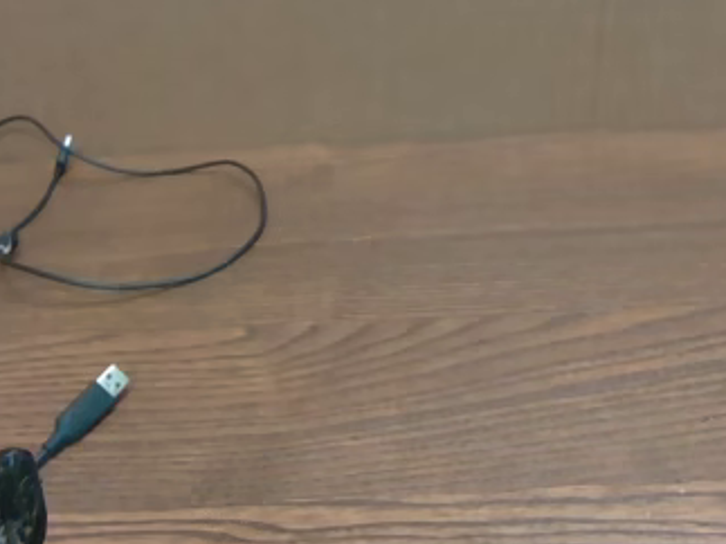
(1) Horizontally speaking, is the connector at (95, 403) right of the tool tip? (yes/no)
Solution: No
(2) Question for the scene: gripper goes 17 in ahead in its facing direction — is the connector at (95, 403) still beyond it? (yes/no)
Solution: No
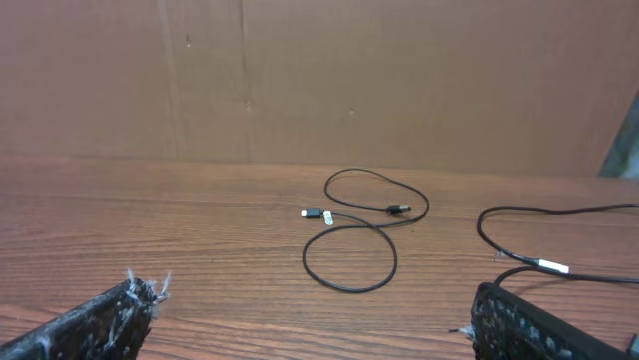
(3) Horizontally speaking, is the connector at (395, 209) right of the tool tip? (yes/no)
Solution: Yes
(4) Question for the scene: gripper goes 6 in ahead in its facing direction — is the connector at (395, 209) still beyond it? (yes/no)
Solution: Yes
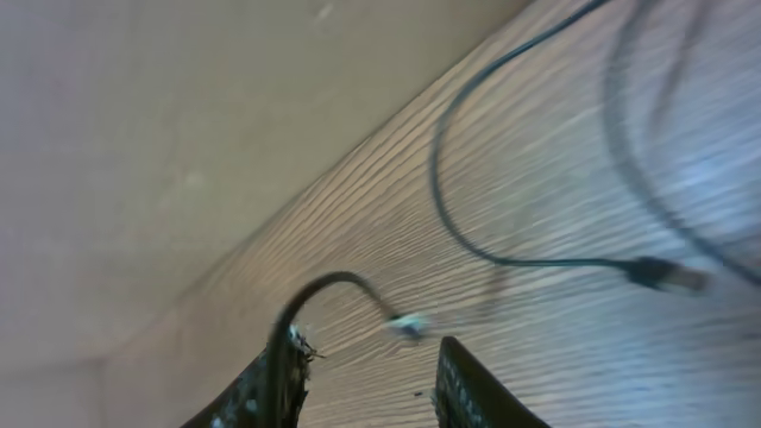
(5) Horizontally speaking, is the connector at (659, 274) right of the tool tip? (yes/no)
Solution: Yes
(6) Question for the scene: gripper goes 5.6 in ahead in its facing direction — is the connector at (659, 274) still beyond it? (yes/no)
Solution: No
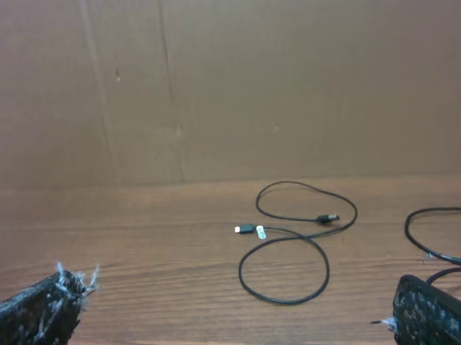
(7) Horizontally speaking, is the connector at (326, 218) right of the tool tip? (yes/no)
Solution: Yes
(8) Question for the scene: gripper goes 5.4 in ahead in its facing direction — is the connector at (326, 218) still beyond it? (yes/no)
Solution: Yes
